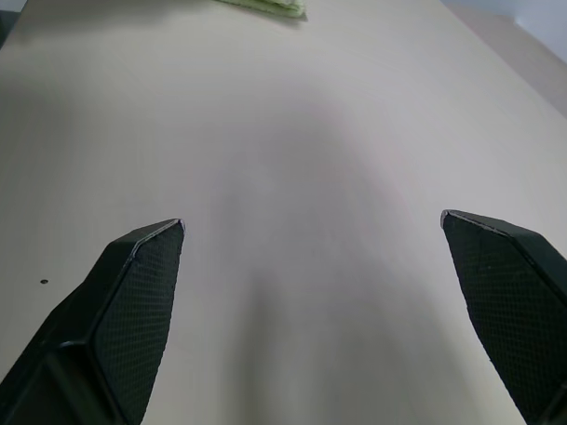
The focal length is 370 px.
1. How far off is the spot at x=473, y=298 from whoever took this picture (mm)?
~88 millimeters
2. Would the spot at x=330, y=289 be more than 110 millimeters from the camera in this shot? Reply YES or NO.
YES
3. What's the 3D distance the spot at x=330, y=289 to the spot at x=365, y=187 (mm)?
~84 millimeters
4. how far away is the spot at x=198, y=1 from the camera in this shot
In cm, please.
~36.3 centimeters
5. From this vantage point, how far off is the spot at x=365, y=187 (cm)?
~23.3 centimeters
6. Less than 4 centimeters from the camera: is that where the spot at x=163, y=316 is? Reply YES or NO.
NO
